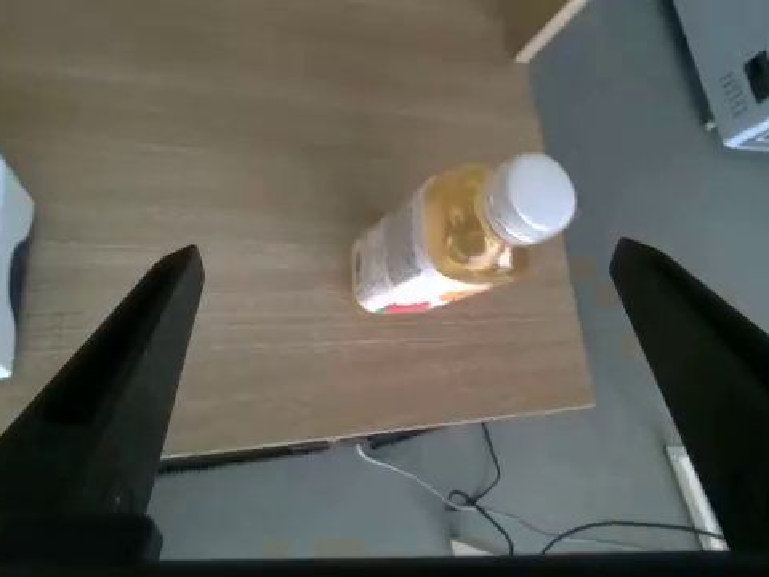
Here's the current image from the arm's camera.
Q: What would you say the width of the bottle is? Round it.
A: About 7 cm.
Q: How far from the camera would you say the bottle is? Round it.
A: I'd estimate 26 cm.
